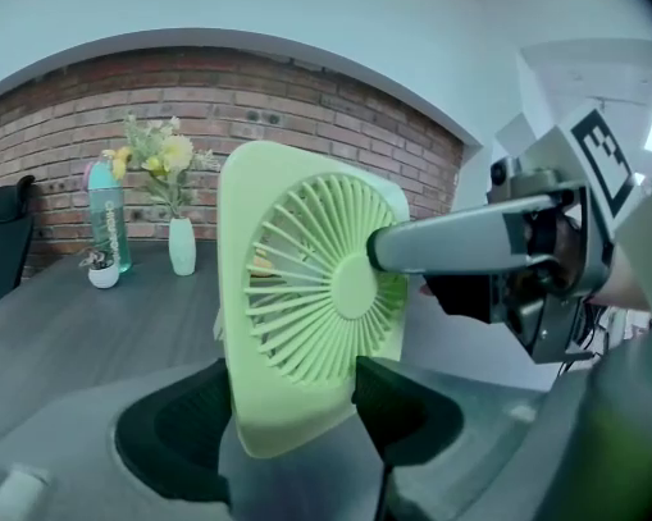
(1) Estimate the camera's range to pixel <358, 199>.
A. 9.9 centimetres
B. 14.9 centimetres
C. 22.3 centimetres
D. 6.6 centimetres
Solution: A. 9.9 centimetres
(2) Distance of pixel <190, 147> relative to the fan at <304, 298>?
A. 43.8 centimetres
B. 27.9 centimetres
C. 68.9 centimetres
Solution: A. 43.8 centimetres
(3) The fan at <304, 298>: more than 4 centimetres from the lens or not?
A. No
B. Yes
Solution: B. Yes
